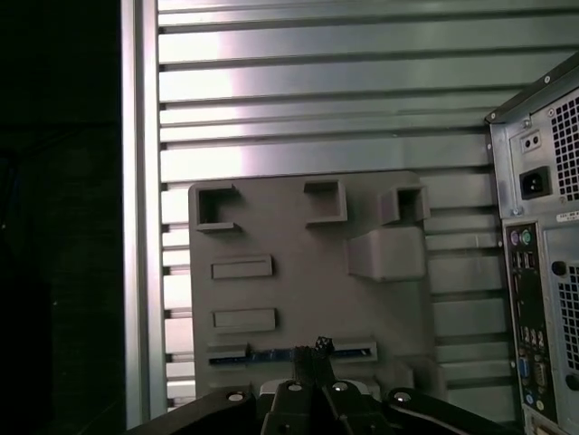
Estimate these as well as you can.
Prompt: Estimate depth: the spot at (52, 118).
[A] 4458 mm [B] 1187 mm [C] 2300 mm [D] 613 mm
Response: [B] 1187 mm

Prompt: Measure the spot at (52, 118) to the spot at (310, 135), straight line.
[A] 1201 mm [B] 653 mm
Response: [A] 1201 mm

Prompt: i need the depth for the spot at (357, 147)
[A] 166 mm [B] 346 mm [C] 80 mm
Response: [B] 346 mm

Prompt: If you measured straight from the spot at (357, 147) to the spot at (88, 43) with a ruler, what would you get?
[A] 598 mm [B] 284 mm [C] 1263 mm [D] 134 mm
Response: [C] 1263 mm

